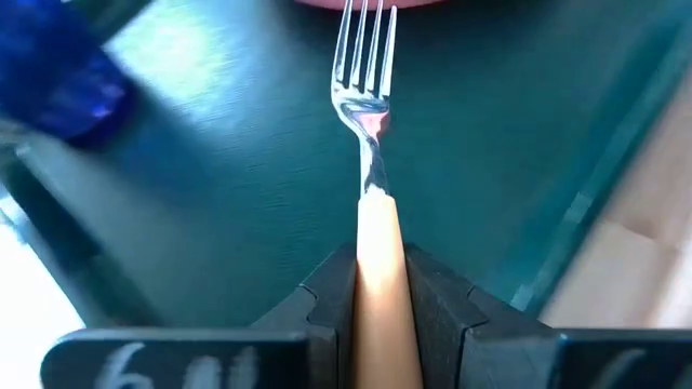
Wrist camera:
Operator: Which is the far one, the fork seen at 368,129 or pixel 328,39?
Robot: pixel 328,39
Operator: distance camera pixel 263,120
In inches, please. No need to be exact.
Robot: 8
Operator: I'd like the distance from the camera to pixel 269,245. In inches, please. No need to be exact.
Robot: 7
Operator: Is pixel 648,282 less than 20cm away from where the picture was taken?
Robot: yes
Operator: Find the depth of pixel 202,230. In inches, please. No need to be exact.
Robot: 7
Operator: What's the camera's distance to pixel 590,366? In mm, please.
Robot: 36
